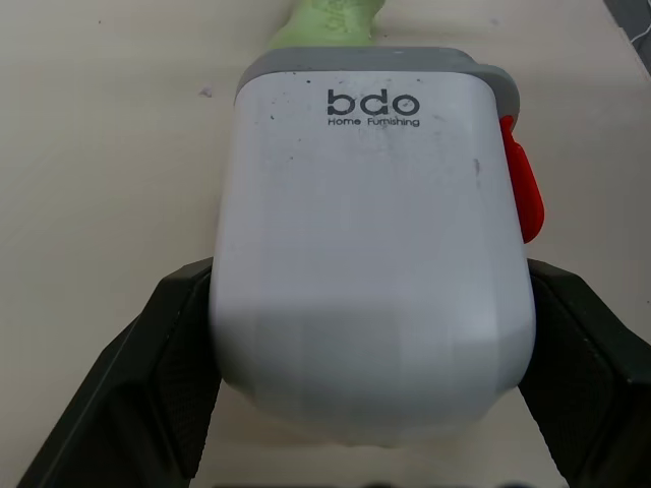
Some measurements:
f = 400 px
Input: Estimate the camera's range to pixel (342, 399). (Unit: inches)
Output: 2.6in
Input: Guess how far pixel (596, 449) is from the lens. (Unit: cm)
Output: 6.2cm
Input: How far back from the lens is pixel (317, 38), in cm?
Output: 14.5cm
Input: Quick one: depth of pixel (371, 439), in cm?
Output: 7.1cm
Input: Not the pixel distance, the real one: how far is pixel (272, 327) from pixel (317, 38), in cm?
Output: 11.9cm
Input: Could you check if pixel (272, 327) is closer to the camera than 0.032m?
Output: no
